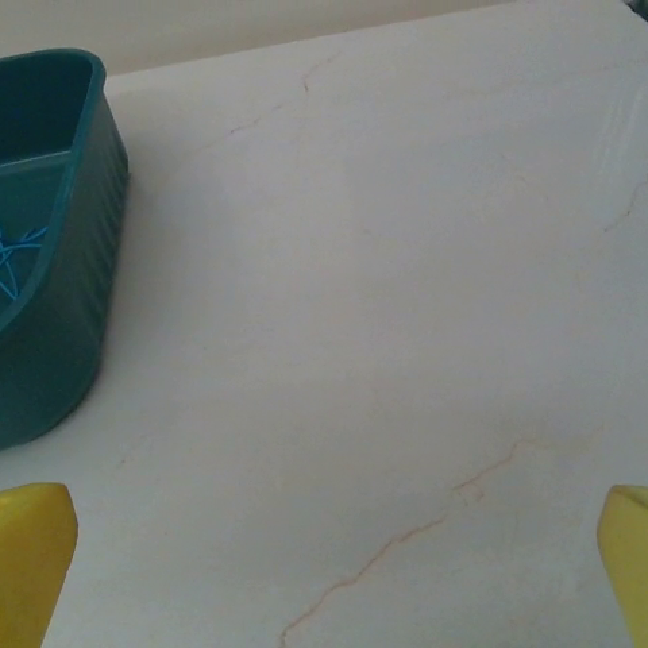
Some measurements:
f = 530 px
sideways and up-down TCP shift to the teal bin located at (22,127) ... 20.0 centimeters left and 3.4 centimeters up
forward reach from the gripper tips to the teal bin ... 28.5 centimeters
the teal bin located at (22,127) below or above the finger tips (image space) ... above
